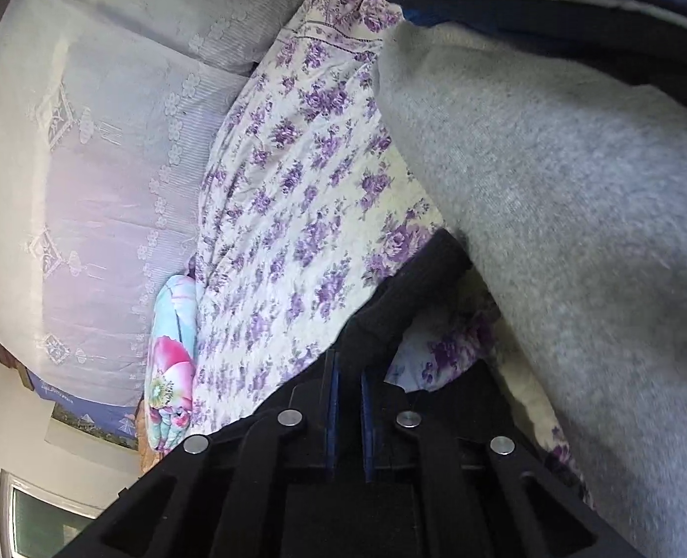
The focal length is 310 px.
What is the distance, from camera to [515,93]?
7.1 cm

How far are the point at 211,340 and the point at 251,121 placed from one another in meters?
0.494

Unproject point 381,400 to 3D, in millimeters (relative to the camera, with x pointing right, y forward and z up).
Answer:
(11, 85, -36)

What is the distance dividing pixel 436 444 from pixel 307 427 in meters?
0.034

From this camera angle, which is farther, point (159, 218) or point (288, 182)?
point (159, 218)

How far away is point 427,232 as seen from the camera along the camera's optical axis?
0.211m

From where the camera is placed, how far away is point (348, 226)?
307mm

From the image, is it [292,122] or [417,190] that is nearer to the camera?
[417,190]

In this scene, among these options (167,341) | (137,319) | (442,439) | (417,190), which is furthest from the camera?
(137,319)

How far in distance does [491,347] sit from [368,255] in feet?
0.482

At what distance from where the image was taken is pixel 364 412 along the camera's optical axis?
0.259 ft

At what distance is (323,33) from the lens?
38.6 centimetres

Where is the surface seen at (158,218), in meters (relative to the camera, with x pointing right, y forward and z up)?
(-0.512, 0.720, 0.169)

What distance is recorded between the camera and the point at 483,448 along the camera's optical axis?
63mm

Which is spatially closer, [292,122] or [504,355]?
[504,355]

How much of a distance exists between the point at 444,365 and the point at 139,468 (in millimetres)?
2241

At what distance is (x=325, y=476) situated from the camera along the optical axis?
0.205ft

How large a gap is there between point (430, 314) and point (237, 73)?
65.4 cm

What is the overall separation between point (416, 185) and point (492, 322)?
0.452 feet

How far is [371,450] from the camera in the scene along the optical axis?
6.6cm

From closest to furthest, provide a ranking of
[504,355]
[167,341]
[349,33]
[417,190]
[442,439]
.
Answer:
[442,439]
[504,355]
[417,190]
[349,33]
[167,341]

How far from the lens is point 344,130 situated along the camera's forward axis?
419 millimetres

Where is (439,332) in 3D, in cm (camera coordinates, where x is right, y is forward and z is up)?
(5.7, 17.2, -3.2)
